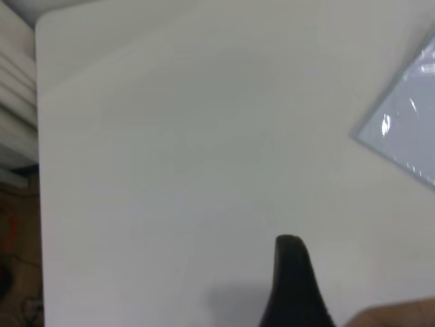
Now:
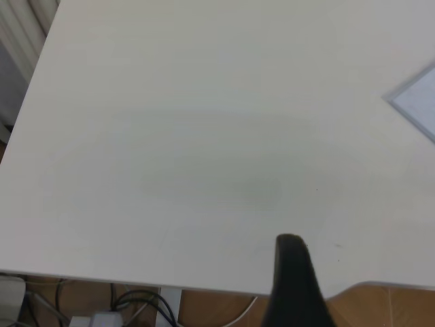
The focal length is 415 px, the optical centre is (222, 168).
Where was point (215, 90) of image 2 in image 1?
[201, 165]
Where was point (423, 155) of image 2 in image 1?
[393, 182]
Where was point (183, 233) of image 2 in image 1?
[210, 307]
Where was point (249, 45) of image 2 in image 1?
[219, 109]
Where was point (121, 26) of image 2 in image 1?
[100, 121]
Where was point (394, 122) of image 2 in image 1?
[362, 156]
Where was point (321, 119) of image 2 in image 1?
[298, 169]
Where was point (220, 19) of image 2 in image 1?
[186, 89]
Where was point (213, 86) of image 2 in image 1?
[198, 161]
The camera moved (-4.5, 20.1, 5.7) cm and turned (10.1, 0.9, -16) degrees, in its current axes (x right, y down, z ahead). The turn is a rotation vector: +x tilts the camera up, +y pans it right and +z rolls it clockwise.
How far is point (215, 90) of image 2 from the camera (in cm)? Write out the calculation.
Same point in image 1: (201, 165)
Lens distortion: small
With the camera's turn undone = (201, 165) rotated by (-10.1, -0.9, 16) degrees = (186, 231)
Shift in y = 231 - 90 = 141 px
Pixels from centre = 231 - 168 = 63 px
Depth = (focal length × move down - pixels from centre × move ahead) / shift = (415 × 20.1 - 63 × 5.7) / 141 = (8341.5 - 359.1) / 141 = 7982.4 / 141 = 56.6 cm
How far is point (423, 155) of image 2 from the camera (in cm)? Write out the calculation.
Same point in image 1: (393, 182)
Lens distortion: small
With the camera's turn undone = (393, 182) rotated by (-10.1, -0.9, 16) degrees = (370, 303)
Shift in y = 303 - 155 = 148 px
Pixels from centre = 303 - 168 = 135 px
Depth = (focal length × move down - pixels from centre × move ahead) / shift = (415 × 20.1 - 135 × 5.7) / 148 = (8341.5 - 769.5) / 148 = 7572 / 148 = 51.2 cm
